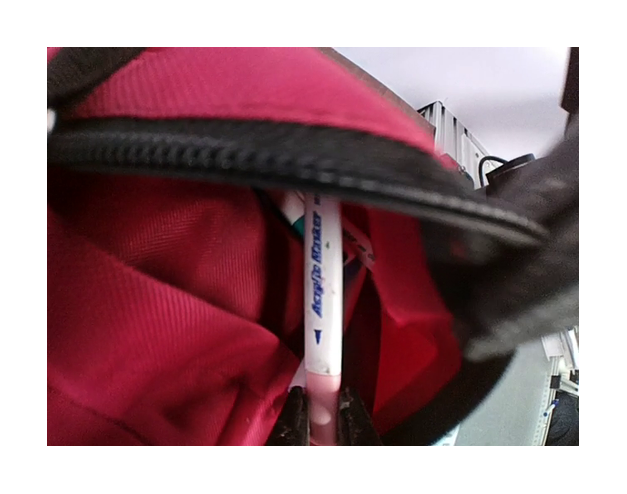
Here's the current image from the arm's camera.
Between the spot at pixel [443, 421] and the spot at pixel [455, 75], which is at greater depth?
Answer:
Probably the spot at pixel [455, 75].
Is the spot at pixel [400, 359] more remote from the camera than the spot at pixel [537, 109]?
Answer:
no
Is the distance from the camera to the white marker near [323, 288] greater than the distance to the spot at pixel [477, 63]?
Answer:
no
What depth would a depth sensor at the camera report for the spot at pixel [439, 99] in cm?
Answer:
Close to 37.6 cm.
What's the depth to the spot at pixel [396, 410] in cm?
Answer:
Looks like 8.7 cm.
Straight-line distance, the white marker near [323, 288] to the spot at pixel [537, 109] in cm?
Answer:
Straight line: 48.9 cm.
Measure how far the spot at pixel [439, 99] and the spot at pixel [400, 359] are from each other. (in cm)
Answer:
Somewhere around 43.3 cm.
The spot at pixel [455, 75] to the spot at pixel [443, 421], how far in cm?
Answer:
It's about 44.3 cm.
